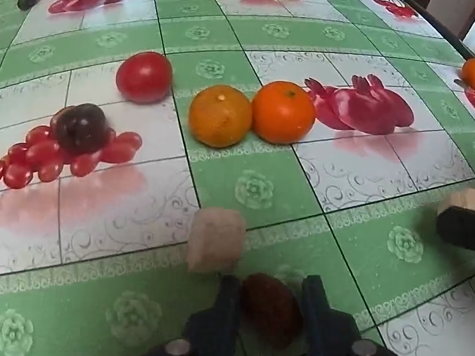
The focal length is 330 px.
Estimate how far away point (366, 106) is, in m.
0.216
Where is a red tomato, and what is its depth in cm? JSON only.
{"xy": [145, 77], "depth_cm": 15.7}
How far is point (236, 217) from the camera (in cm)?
12.5
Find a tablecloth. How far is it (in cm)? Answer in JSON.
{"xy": [147, 313], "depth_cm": 11.7}
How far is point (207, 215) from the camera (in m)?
0.123
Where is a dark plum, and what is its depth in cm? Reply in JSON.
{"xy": [82, 128], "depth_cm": 13.6}
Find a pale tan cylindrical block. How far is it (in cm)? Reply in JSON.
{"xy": [216, 240], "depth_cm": 12.1}
